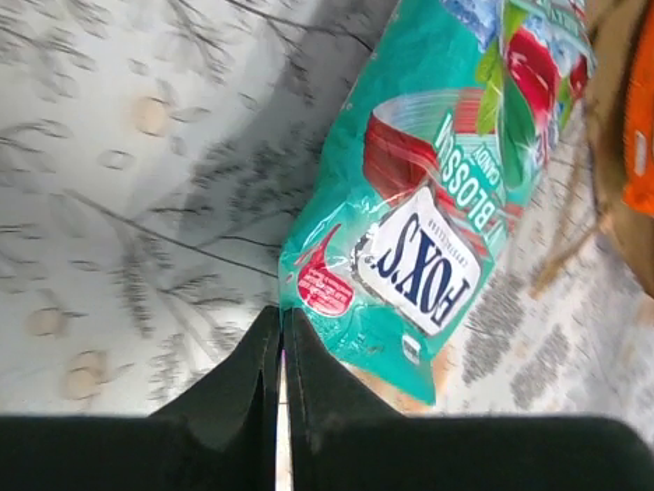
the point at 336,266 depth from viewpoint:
14 cm
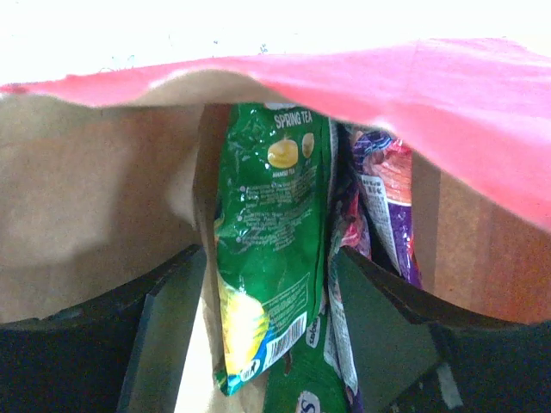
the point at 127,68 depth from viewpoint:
12 cm
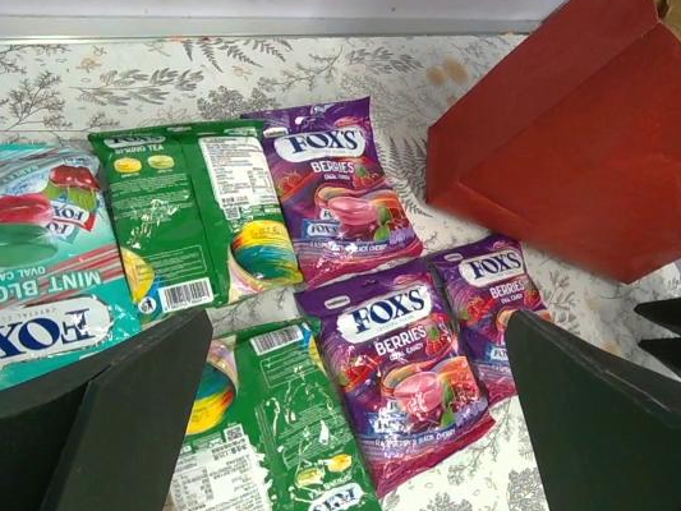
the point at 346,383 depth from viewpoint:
40 cm
